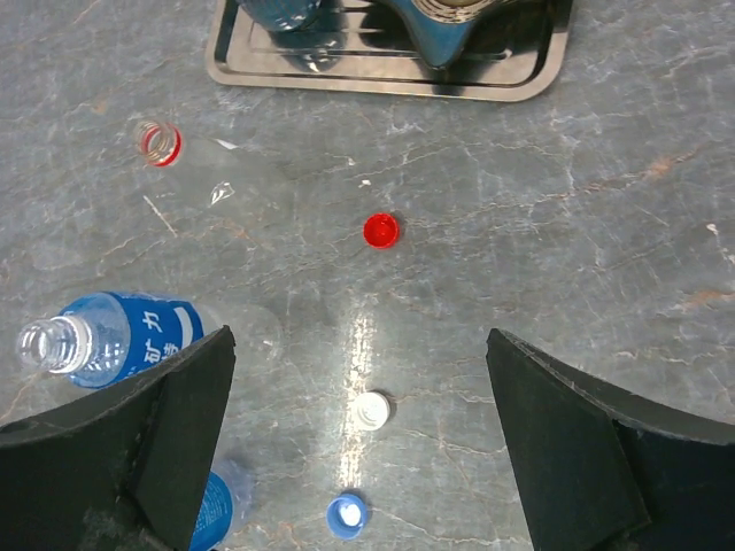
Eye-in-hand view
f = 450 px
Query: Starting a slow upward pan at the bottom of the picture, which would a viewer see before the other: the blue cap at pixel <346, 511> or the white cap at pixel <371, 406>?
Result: the blue cap
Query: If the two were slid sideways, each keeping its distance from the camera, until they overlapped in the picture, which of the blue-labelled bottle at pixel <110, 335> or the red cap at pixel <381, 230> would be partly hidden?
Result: the red cap
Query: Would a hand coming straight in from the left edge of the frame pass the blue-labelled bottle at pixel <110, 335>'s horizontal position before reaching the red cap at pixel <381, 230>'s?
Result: yes
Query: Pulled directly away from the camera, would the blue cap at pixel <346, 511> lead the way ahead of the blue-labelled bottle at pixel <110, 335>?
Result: yes
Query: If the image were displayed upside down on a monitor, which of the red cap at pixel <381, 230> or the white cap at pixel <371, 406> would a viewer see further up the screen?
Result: the white cap
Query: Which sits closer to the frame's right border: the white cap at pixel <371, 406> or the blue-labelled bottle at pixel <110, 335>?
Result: the white cap
